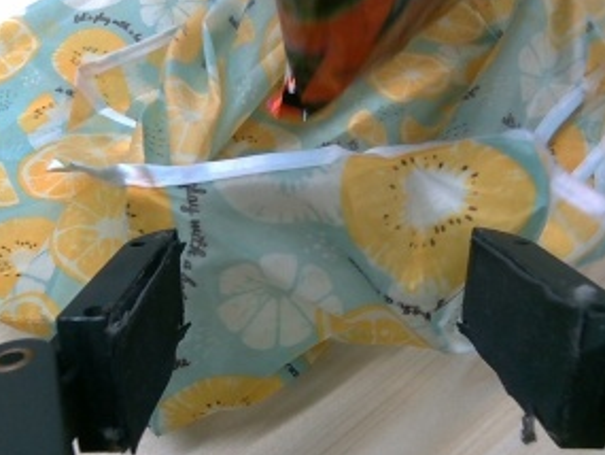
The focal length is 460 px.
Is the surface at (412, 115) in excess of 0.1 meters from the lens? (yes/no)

yes

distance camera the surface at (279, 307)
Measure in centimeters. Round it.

12 centimeters, roughly.

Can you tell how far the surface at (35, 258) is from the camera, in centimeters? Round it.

It's about 20 centimeters away.

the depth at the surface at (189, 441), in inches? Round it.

Close to 7 inches.

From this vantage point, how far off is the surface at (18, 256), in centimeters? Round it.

20 centimeters from the camera.

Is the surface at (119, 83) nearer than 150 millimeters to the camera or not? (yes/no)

no

